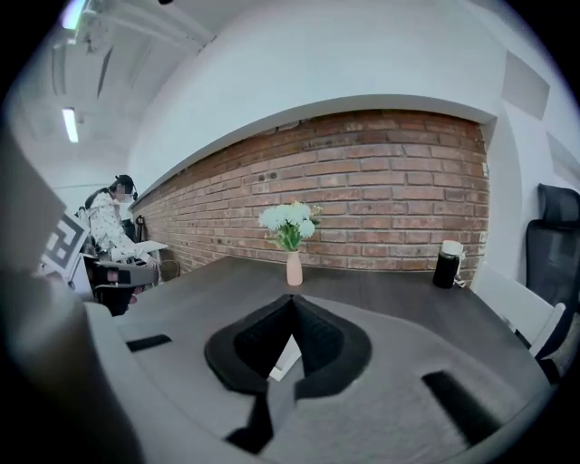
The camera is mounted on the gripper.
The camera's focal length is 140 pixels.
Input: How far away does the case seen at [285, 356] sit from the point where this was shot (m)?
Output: About 0.199 m from the camera.
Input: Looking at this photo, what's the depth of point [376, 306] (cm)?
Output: 31.9 cm, roughly.
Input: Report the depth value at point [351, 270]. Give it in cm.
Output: About 55.1 cm from the camera.
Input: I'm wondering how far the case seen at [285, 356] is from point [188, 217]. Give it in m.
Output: My estimate is 1.211 m.
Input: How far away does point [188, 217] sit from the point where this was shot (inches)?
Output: Maybe 39.4 in.
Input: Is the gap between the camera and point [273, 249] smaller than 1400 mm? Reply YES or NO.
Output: YES.
